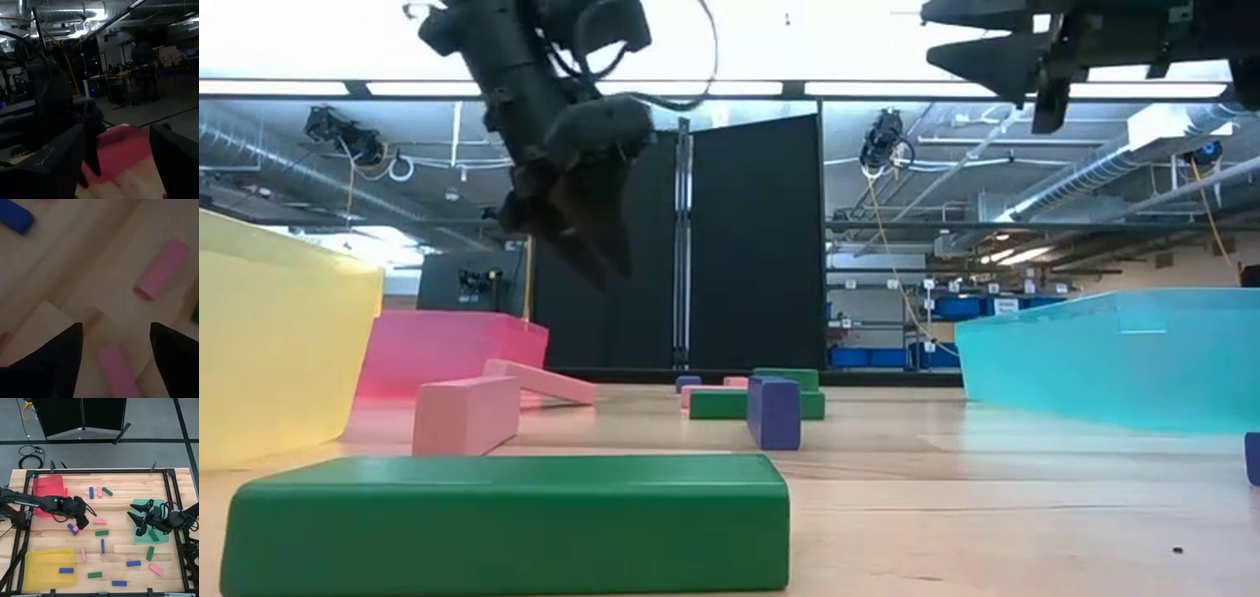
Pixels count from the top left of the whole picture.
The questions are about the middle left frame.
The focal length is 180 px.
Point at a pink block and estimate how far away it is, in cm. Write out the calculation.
Location: (117, 370)
Endpoints: (106, 379), (131, 368)
Size in pixels = sqrt((131 - 106)^2 + (379 - 368)^2) = 27 px
Real size: about 3.0 cm
Depth = focal length * real size / size in pixels = 180 * 3.0 / 27 = 20.0 cm
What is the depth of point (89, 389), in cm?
19.4
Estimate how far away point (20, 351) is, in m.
0.19
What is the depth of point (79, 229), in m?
0.22
